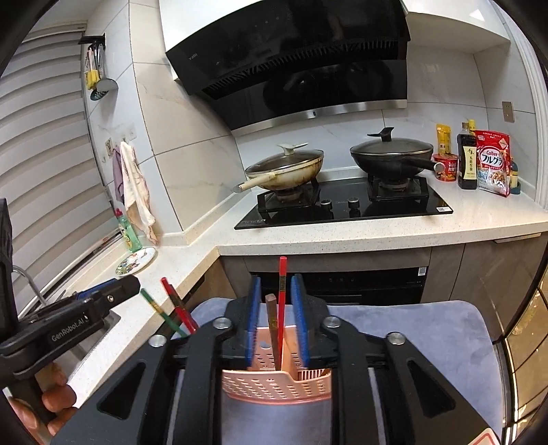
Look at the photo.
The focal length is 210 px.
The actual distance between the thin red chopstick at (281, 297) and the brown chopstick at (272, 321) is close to 3 cm.
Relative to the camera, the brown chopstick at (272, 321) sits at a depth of 23 cm.
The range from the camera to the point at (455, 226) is 43 cm.
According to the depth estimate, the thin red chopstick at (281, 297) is 23 cm from the camera.
